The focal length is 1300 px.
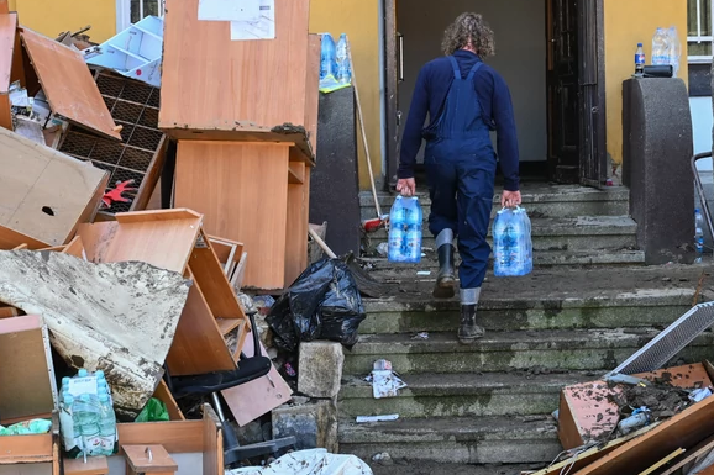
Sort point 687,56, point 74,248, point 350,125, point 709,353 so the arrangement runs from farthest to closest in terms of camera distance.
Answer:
point 687,56, point 350,125, point 709,353, point 74,248

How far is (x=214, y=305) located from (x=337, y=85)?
2900 millimetres

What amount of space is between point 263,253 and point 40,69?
157cm

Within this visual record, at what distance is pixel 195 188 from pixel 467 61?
1696 mm

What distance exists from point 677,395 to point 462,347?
1.22m

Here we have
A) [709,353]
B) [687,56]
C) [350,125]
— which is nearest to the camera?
[709,353]

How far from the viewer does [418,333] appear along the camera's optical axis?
7297 millimetres

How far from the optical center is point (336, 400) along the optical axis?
6.81 metres

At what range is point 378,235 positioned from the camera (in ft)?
29.1

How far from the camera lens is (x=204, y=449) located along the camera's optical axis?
4922mm

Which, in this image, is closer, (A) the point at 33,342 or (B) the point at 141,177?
(A) the point at 33,342

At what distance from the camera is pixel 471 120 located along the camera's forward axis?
284 inches

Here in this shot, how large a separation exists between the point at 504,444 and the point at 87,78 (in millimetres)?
3274

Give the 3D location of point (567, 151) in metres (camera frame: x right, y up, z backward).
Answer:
(1.75, 0.72, -10.71)

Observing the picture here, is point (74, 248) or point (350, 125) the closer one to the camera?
point (74, 248)

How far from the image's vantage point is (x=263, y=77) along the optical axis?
7194 mm

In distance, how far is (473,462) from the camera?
6.55 m

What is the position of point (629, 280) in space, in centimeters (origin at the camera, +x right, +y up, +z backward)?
(167, -27, -792)

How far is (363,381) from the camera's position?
6.93 metres

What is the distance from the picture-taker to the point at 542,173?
46.7ft

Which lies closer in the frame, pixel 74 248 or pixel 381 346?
pixel 74 248

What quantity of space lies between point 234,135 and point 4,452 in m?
3.13

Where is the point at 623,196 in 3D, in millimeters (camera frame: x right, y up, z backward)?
(1941, 295, -9374)
